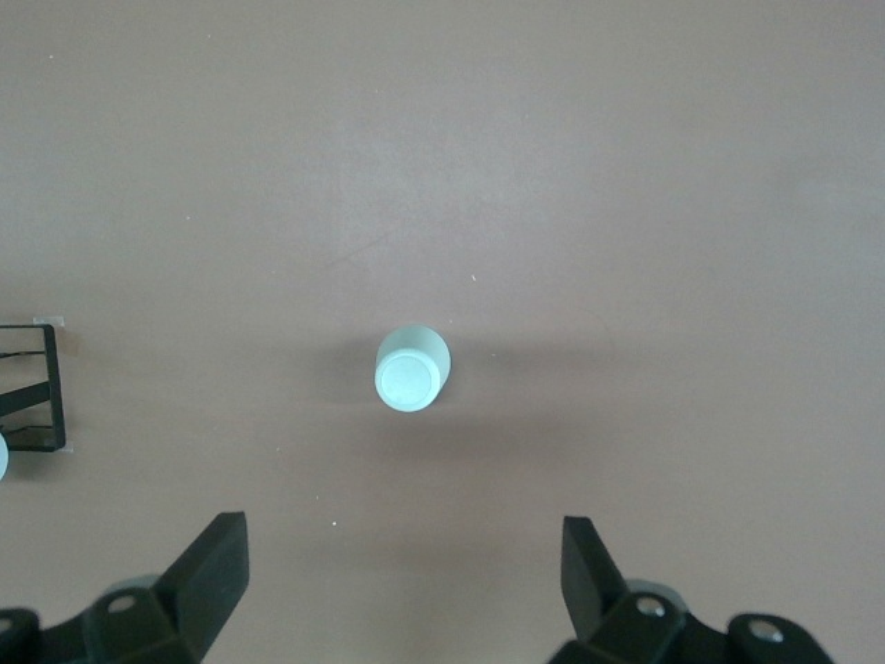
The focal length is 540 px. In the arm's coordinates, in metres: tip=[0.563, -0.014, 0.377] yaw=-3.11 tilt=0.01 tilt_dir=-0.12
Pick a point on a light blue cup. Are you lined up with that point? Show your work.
Light blue cup: pixel (412, 363)
Going straight down, the gripper lands at: (434, 364)
Offset right in the picture ≈ -0.018 m
Offset up in the picture ≈ 0.002 m
Picture right, in the arm's axes = (cos(yaw), sin(yaw)) = (cos(-3.11), sin(-3.11)) = (-1.000, -0.032)
Picture up, in the arm's axes = (-sin(yaw), cos(yaw)) = (0.032, -1.000)
Move = offset right × picture right + offset up × picture up = -0.018 × (-1.000, -0.032) + 0.002 × (0.032, -1.000) = (0.018, -0.001) m
Goal = tip + move = (0.563, -0.014) + (0.018, -0.001) = (0.581, -0.015) m
Length of the move = √(0.018² + (-0.001)²) = 0.018 m
Lined up (within 0.02 m)? 0.018 < 0.02, so yes
